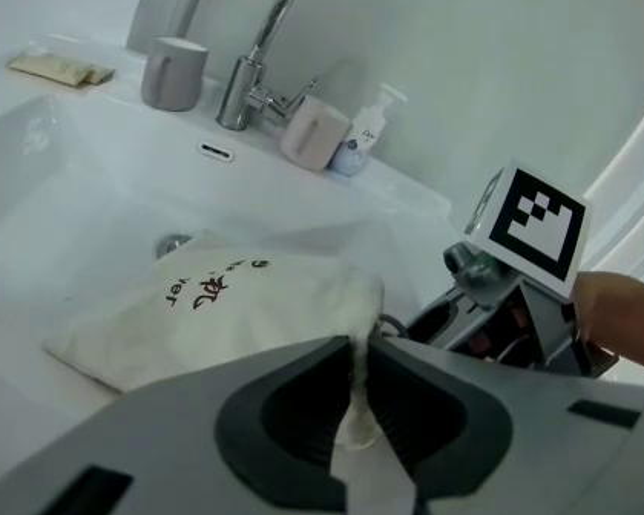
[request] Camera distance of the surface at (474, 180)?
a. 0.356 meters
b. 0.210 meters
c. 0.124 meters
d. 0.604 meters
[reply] d. 0.604 meters
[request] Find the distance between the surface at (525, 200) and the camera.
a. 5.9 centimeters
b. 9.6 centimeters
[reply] b. 9.6 centimeters
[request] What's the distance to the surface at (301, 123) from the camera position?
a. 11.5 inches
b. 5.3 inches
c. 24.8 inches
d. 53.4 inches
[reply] a. 11.5 inches
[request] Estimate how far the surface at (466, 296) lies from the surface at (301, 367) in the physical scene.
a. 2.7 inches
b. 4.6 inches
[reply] b. 4.6 inches
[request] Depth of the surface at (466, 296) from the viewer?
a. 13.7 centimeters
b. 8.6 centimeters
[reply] a. 13.7 centimeters
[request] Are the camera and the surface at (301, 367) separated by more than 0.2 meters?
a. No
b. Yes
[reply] a. No
